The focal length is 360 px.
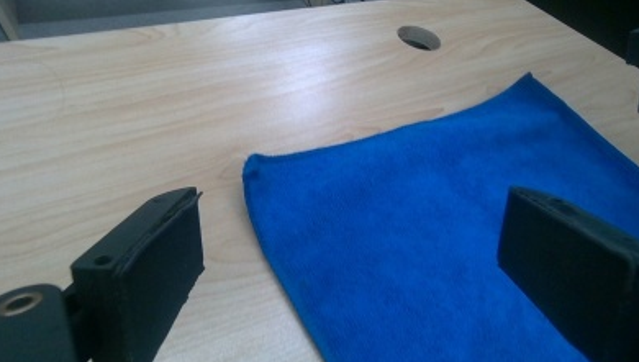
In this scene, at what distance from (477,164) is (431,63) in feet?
0.454

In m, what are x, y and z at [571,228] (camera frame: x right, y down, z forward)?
(0.051, 0.010, 0.073)

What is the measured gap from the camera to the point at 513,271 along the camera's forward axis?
90 mm

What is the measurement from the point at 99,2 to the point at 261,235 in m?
1.562

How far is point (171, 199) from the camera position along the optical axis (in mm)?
87

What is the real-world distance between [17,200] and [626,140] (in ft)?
1.570

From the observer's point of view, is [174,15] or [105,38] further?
[174,15]

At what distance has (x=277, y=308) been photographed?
18.1 centimetres

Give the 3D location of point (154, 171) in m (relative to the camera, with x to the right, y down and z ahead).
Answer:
(-0.103, -0.006, 0.219)

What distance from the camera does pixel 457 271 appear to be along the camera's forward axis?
211mm

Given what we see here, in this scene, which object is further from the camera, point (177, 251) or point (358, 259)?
point (358, 259)

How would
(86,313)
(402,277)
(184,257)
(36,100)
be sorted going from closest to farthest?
(86,313)
(184,257)
(402,277)
(36,100)

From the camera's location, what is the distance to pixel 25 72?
251 millimetres

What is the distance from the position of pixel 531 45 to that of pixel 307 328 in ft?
1.418

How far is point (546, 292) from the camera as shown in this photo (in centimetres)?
8.0

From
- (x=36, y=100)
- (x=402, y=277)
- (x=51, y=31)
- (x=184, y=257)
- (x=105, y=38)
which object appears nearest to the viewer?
(x=184, y=257)

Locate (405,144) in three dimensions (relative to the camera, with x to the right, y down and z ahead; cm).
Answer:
(6.2, -2.6, 25.9)

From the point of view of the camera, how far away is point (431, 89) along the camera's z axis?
33.0 cm

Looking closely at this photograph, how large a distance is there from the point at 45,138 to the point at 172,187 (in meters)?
0.090

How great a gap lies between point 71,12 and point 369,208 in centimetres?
153.2

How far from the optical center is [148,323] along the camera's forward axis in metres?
0.069

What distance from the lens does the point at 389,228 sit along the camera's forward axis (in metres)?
0.222

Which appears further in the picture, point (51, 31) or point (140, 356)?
point (51, 31)
